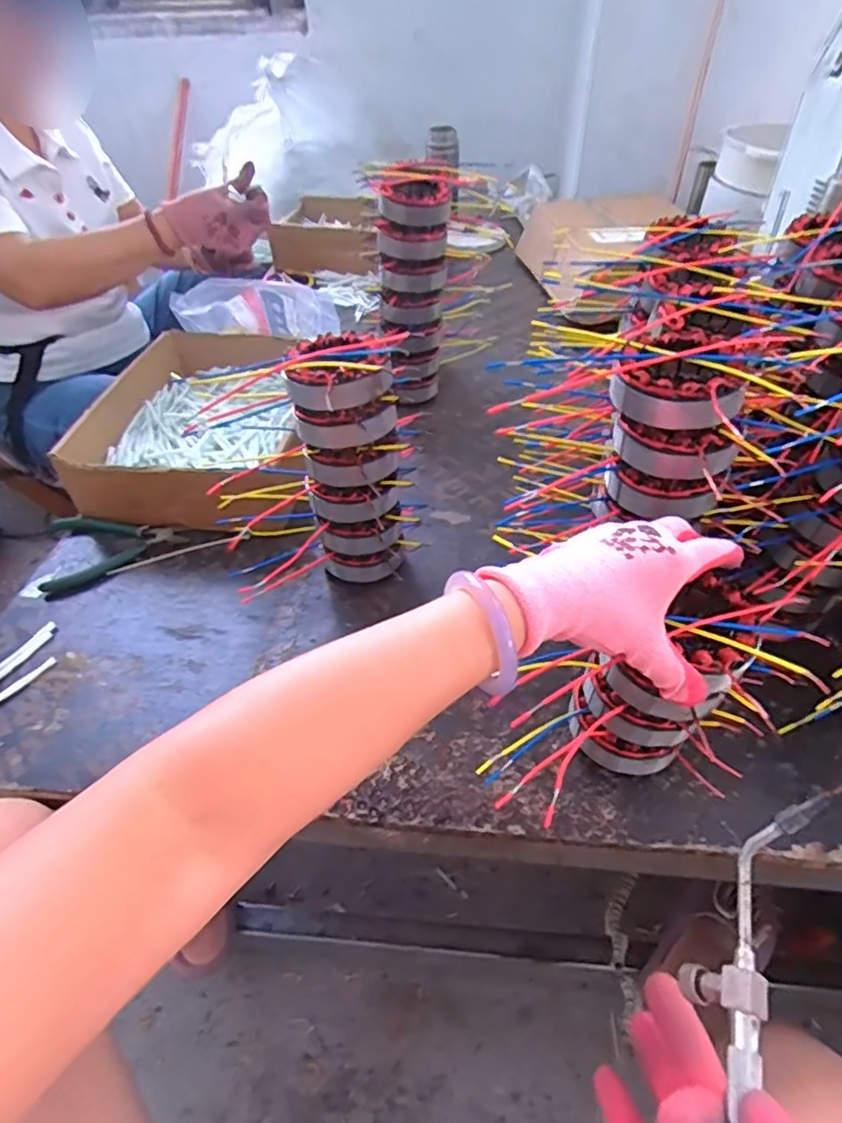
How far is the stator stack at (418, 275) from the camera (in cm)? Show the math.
Edges: (416, 171), (401, 406)
Actual span across the view ≈ 31.5 cm
Span in pixels = √((416 − 401)² + (406 − 171)²) = 235 px
Focal length ≈ 600 px
Depth = focal length × actual span ÷ span in pixels = 600 × 31.5 ÷ 235 = 80.4 cm
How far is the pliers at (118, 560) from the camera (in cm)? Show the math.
Edges: (52, 521), (172, 538)
Actual span across the view ≈ 13.4 cm
Span in pixels = √((172 − 52)² + (538 − 521)²) = 121 px
Depth = focal length × actual span ÷ span in pixels = 600 × 13.4 ÷ 121 = 66.4 cm
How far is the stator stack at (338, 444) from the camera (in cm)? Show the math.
Edges: (326, 335), (375, 583)
Actual span across the view ≈ 23.7 cm
Span in pixels = √((375 − 326)² + (583 − 335)²) = 253 px
Depth = focal length × actual span ÷ span in pixels = 600 × 23.7 ÷ 253 = 56.2 cm
